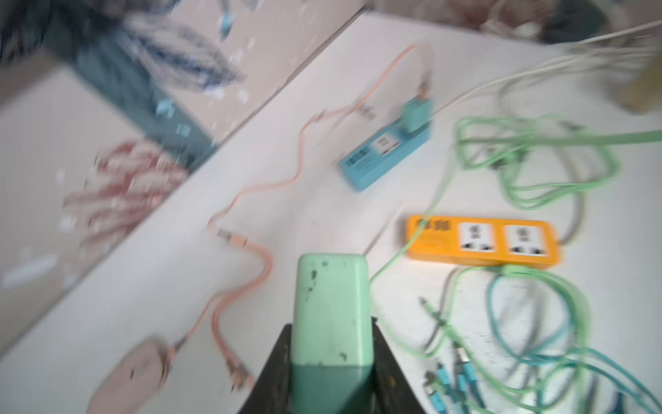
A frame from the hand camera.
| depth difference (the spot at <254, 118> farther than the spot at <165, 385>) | 22 centimeters |
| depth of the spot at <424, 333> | 27 centimeters |
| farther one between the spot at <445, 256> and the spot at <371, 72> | The spot at <371, 72> |
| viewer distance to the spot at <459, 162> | 36 centimeters |
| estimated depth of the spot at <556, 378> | 23 centimeters |
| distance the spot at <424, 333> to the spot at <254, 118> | 49 centimeters |
